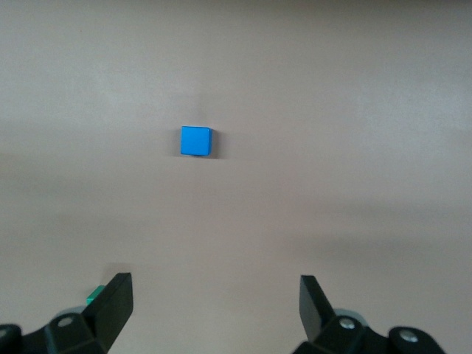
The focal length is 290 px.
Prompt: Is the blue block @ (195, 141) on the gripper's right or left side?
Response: left

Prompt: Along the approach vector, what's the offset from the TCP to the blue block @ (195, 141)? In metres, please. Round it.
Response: approx. 0.34 m

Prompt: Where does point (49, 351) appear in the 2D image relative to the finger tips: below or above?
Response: below

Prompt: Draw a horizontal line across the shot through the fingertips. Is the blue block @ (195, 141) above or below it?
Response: above

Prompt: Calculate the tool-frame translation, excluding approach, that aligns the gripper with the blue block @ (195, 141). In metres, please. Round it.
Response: 0.06 m left, 0.08 m up

